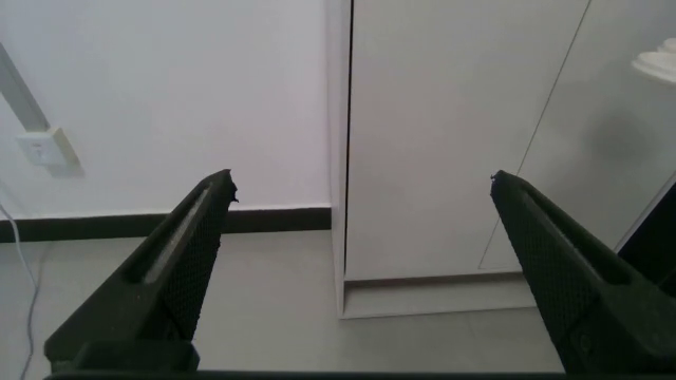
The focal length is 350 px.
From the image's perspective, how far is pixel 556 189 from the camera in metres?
0.40

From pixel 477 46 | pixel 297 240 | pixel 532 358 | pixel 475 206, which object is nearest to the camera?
pixel 477 46

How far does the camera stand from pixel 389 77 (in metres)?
0.30

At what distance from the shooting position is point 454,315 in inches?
21.48

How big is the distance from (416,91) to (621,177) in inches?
11.12

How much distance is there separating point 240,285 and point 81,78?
378 mm

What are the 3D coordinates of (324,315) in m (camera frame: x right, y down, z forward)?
(-0.019, 0.189, 0.540)

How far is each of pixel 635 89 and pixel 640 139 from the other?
0.07m

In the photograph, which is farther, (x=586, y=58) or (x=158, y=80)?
(x=158, y=80)

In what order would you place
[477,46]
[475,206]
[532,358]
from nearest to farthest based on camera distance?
1. [477,46]
2. [475,206]
3. [532,358]

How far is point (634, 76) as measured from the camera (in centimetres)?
32.1

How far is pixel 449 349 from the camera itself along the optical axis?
50.5 cm

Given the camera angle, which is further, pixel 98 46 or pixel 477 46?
pixel 98 46

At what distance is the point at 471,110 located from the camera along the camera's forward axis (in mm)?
325

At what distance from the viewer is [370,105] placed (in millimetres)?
310

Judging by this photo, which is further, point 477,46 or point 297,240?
point 297,240

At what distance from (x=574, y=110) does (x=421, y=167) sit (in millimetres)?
156

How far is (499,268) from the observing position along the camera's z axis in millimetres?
490

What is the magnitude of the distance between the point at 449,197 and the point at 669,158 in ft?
0.82

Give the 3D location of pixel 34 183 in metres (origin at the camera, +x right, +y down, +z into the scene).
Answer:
(-0.492, -0.018, 0.557)

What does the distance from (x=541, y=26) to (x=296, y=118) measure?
1.116ft

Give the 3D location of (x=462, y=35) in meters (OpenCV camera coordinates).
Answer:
(0.103, -0.131, 0.282)

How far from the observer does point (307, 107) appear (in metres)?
0.52
